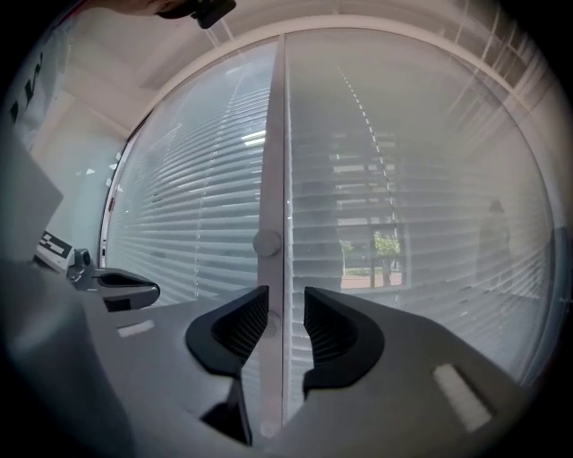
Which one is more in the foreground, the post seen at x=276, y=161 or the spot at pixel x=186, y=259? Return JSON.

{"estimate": "post seen at x=276, y=161"}

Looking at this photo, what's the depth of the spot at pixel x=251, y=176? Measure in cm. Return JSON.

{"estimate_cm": 20.1}

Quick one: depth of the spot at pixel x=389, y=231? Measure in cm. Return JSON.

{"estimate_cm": 13.9}

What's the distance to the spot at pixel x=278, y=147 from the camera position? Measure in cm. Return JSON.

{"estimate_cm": 17.2}

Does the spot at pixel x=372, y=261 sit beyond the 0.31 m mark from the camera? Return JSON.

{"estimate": false}

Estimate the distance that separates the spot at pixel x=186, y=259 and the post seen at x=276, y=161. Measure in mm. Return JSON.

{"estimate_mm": 232}

